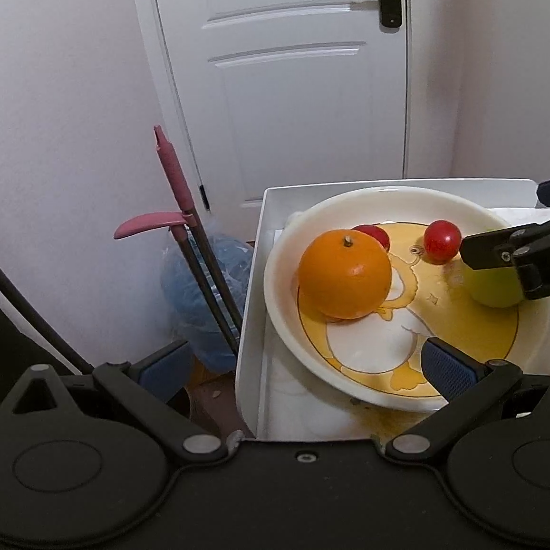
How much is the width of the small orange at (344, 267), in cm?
Approx. 5.7 centimetres

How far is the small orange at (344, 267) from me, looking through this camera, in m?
Approx. 0.207 metres

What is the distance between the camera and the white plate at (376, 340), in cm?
Approx. 22.1 centimetres

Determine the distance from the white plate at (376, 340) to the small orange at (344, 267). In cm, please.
Approx. 5.4 centimetres

